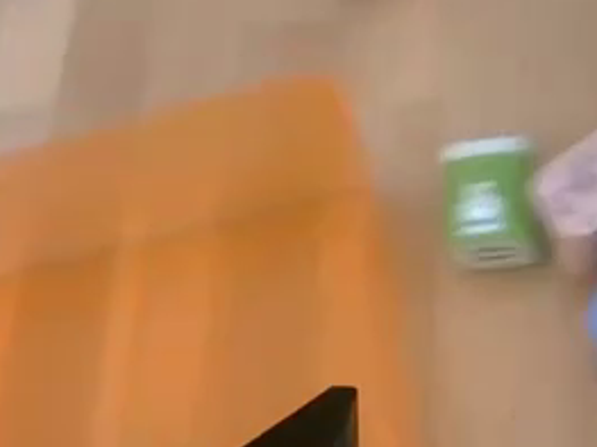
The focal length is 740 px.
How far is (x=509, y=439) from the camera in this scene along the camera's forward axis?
24.5 cm

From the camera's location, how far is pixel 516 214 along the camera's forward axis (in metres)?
0.248

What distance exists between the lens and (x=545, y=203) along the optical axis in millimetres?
232

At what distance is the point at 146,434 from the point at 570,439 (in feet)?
0.538

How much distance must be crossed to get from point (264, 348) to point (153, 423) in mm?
53

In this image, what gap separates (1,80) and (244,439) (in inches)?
9.17

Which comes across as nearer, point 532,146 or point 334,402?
point 334,402

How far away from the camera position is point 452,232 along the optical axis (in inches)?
9.88

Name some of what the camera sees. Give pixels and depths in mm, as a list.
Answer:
- green-and-white block (486,200): 248 mm

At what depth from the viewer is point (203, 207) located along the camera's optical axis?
31.9 centimetres

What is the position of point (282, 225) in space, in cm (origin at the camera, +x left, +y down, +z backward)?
(0.5, 0.1, -31.1)

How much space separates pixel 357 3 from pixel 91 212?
14.9 centimetres

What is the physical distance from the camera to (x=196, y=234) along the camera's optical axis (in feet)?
1.066

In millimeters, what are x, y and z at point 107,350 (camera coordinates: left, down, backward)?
(78, 54, -318)

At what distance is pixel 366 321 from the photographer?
0.281 meters

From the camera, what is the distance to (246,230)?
0.317m

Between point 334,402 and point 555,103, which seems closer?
point 334,402

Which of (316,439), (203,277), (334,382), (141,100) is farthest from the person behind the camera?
(141,100)
